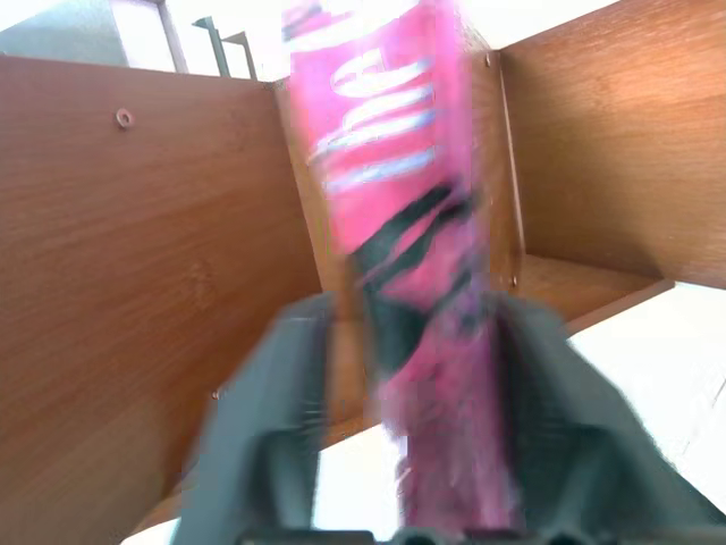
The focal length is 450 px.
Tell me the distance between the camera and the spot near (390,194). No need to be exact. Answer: 7 cm
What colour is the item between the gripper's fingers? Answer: It is mostly bright pink, with white lettering and some black markings.
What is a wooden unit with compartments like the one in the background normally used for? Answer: It is normally used for storing or displaying things.
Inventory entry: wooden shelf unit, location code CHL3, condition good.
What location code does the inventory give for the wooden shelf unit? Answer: Location code CHL3
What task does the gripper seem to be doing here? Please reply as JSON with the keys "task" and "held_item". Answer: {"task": "moving a held item at a wooden shelf or rack", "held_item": "pink item with white lettering"}
